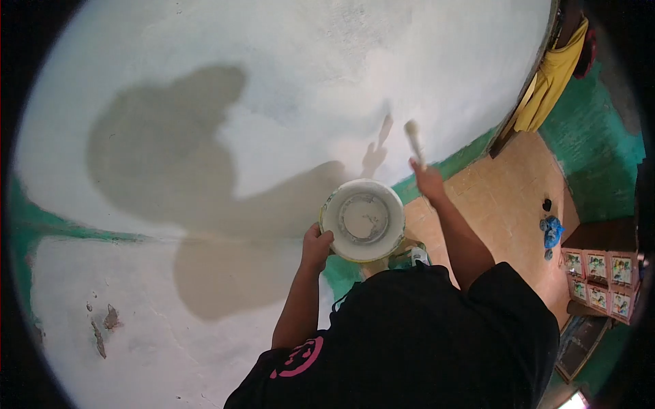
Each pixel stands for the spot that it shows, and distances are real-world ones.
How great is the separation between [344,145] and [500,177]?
1839 millimetres

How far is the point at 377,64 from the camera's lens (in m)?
0.34

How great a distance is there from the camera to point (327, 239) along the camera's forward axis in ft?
1.44

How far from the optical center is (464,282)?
391mm

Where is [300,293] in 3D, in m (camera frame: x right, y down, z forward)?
(-0.066, 0.177, 0.423)

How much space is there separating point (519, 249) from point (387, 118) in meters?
2.19

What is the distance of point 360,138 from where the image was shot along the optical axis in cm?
58.6

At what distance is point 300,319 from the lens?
1.344ft

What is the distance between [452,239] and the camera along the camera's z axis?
16.28 inches

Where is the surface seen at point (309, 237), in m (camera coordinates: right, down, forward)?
(-0.047, 0.056, 0.458)

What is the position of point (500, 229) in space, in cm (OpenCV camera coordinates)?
(162.2, 18.0, 152.5)

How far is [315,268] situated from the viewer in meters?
0.43

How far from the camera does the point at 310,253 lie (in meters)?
0.43

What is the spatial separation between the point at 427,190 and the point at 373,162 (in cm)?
35.8

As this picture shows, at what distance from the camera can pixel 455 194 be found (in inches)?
68.63
